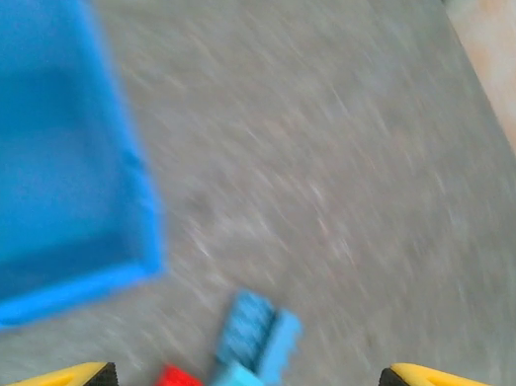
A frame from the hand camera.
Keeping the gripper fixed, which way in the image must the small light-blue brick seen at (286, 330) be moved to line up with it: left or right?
Left
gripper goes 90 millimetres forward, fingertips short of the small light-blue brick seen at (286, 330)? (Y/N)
Y
